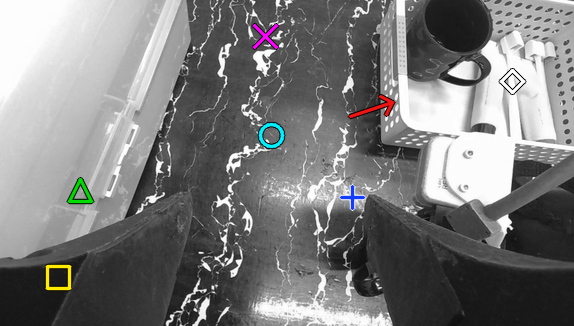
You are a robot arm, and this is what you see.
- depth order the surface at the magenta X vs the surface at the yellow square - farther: the surface at the magenta X
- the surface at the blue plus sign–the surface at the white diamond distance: 12.0 in
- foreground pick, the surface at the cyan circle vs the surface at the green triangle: the surface at the green triangle
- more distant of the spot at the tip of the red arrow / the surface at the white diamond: the surface at the white diamond
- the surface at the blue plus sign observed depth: 14.9 in
